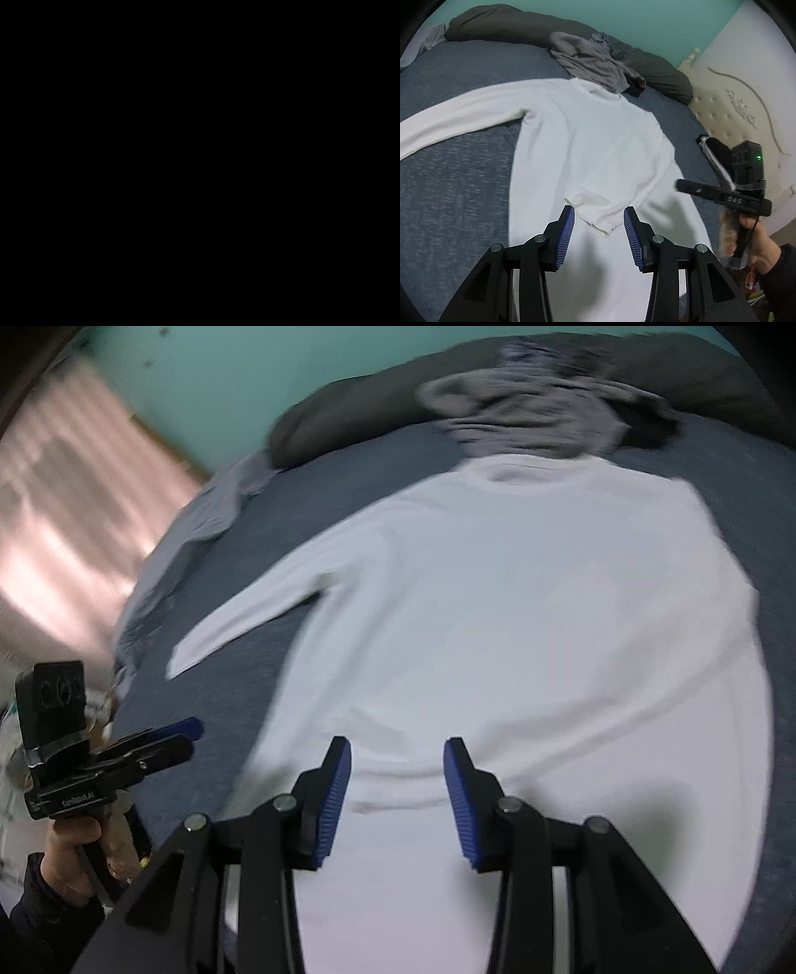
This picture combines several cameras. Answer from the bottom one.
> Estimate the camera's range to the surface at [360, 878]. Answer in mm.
Roughly 179 millimetres.
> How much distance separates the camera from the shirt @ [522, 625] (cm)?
Somewhere near 22.5 centimetres.
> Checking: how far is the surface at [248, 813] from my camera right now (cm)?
I'd estimate 25.1 centimetres.
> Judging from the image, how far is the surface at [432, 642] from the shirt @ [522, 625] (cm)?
Roughly 7.7 centimetres in a straight line.
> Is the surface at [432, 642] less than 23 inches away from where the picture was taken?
yes
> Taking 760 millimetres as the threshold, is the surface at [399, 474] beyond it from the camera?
no
